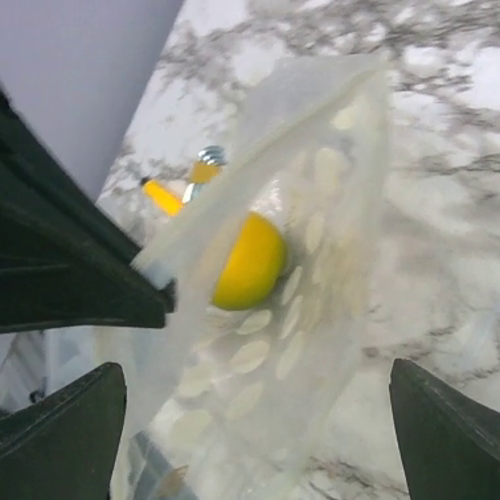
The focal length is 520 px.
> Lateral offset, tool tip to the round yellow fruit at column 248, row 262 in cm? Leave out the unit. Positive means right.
-1.3
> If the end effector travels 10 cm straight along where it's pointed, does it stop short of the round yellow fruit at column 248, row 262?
Yes.
